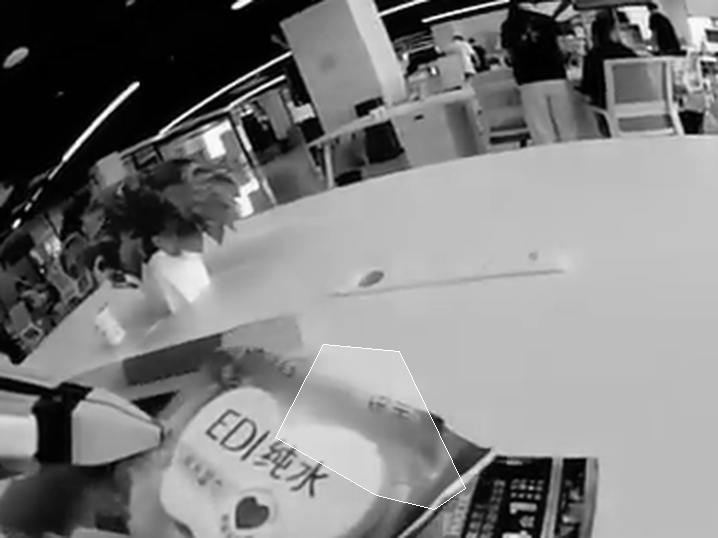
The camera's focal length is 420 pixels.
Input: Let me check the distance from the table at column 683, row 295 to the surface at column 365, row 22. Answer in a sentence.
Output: It comes to 584.0 cm.
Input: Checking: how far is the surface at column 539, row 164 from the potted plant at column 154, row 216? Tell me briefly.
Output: Around 74.4 cm, point to point.
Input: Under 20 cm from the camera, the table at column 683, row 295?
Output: No.
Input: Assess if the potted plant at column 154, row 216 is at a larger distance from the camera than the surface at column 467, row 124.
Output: No.
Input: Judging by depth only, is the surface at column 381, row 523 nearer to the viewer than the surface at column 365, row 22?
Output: Yes.
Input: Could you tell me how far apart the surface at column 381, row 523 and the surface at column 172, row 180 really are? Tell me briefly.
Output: Approximately 77.2 cm.
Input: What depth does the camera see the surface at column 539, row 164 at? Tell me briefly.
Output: Around 78.7 cm.
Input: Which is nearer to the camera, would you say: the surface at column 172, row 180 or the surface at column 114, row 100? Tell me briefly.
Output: Going with the surface at column 172, row 180.
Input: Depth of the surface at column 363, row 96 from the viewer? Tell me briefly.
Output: Roughly 525.3 cm.
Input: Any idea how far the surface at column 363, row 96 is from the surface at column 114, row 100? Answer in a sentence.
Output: I'd say 335.9 cm.
